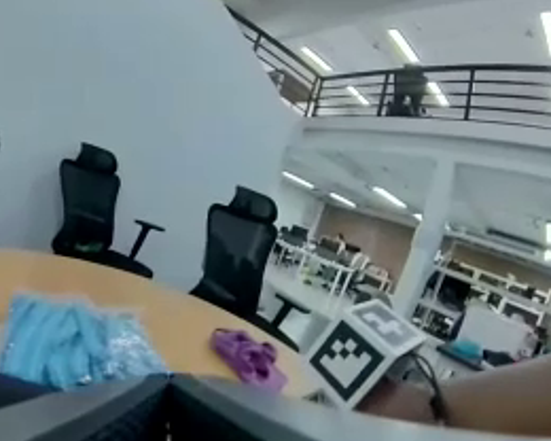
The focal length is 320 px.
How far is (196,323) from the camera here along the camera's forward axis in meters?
0.697

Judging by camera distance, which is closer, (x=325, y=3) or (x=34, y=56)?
(x=34, y=56)

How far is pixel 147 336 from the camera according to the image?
495 mm

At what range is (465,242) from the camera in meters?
4.036

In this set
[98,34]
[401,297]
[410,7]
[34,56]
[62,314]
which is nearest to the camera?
[62,314]

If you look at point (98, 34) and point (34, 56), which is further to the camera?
point (98, 34)

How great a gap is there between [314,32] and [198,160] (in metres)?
3.794

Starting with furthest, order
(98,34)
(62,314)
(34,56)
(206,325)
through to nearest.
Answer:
(98,34) > (34,56) > (206,325) > (62,314)

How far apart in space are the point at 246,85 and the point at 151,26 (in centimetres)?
105.9

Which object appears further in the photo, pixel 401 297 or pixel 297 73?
pixel 297 73

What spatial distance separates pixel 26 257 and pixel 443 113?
4.536 m

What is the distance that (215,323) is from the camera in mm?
750

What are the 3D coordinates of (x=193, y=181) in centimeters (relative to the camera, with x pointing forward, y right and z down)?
(260.9, -67.1, -33.3)

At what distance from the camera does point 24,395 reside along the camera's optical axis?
202 millimetres

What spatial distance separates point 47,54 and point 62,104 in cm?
33.9

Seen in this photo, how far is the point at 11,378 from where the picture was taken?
0.210 metres

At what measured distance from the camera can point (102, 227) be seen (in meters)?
1.818

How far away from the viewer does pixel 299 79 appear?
4.886 metres

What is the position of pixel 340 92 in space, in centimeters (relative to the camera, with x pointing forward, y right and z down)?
(491.2, 105.5, -194.9)

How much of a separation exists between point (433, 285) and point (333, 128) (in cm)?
238.9

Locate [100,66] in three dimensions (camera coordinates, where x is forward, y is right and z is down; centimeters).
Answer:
(175.2, -109.1, -103.9)

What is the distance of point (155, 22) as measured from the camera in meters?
1.969

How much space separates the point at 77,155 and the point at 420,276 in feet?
11.281
